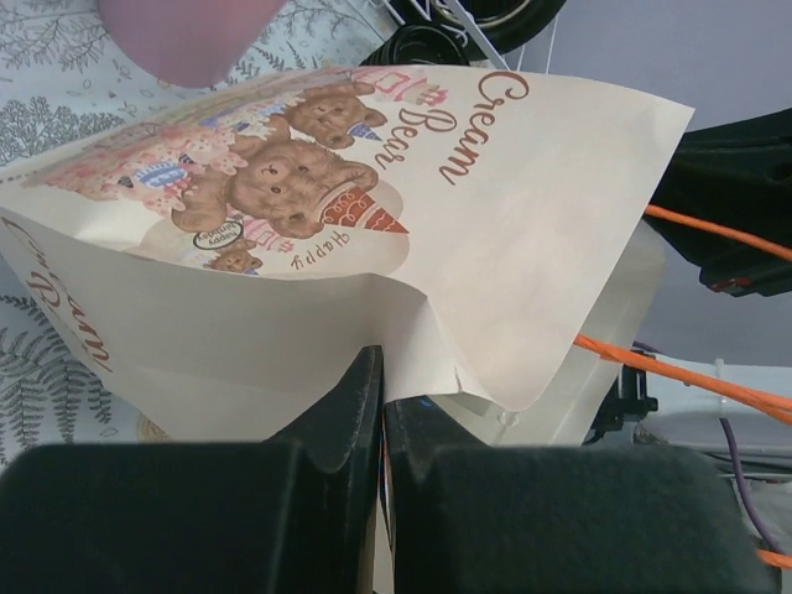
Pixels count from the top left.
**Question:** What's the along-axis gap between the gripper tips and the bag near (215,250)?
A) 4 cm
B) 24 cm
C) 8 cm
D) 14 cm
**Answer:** A) 4 cm

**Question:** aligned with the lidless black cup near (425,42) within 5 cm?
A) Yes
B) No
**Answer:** B) No

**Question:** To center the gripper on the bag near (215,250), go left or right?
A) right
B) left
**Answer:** B) left

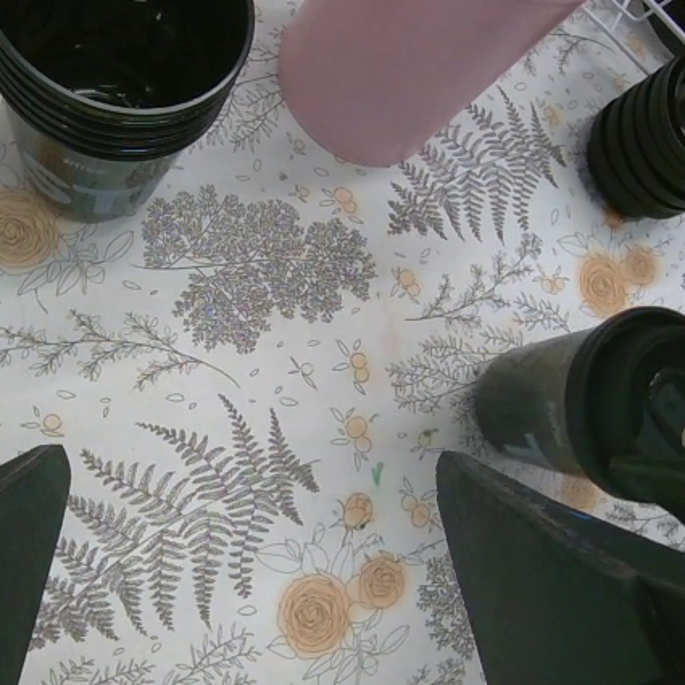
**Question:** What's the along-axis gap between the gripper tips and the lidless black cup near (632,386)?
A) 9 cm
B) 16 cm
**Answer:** A) 9 cm

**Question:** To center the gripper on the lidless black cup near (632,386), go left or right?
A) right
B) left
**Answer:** A) right

